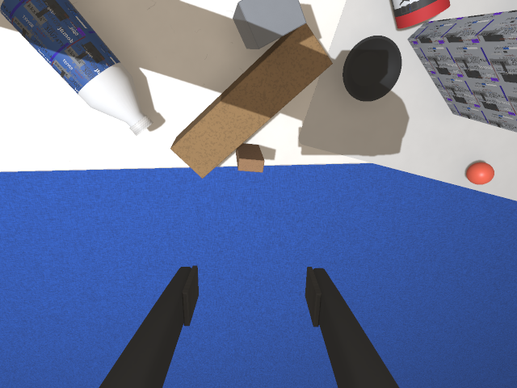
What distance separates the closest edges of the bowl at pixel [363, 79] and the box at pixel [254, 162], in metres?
0.151

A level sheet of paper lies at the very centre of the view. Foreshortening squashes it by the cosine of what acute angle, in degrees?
27

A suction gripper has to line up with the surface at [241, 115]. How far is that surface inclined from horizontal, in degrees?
0

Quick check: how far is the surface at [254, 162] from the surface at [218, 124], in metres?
0.069

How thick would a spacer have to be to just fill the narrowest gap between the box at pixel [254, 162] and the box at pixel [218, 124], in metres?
0.009

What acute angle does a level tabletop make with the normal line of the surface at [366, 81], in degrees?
89

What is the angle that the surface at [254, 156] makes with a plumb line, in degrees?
1

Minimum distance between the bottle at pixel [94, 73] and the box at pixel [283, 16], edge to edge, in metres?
0.150

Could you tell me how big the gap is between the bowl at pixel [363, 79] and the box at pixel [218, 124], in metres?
0.030

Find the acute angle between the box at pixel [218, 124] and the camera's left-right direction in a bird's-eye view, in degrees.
41

